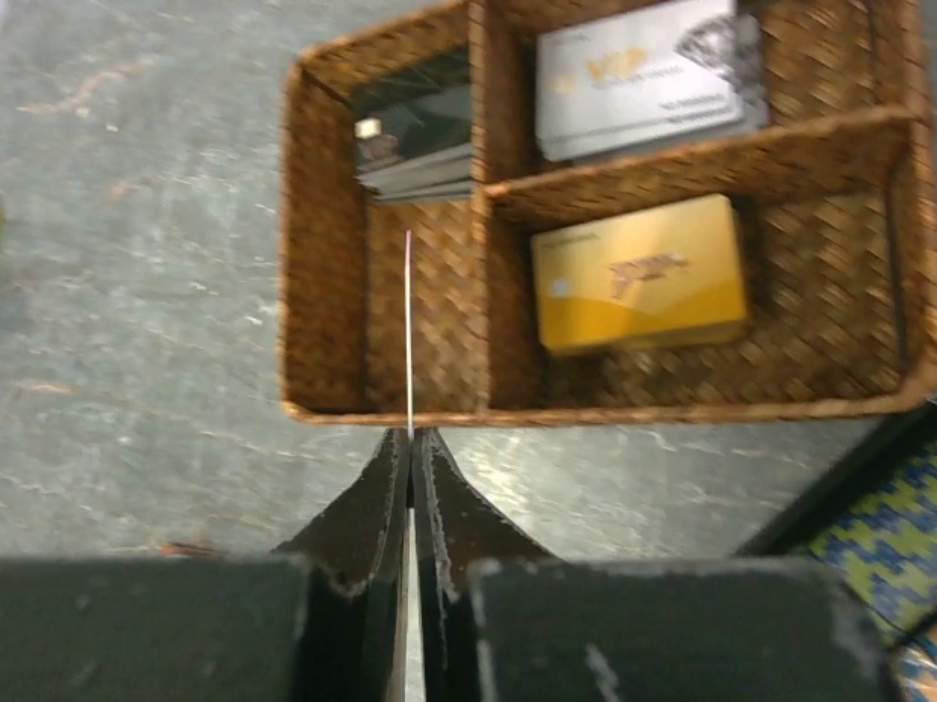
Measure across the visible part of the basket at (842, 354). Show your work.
Actual size ≈ 26.4 cm
Edges: (281, 212), (936, 212)
Apparent size = 936 − 281 = 655 px
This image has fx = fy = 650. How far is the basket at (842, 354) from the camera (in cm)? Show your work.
Depth = focal length × actual size ÷ apparent size = 650 × 26.4 ÷ 655 = 26.2 cm
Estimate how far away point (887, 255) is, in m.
0.27
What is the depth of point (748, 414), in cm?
21.7
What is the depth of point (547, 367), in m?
0.33
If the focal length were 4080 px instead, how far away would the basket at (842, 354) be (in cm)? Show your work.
Depth = focal length × actual size ÷ apparent size = 4080 × 26.4 ÷ 655 = 164.4 cm
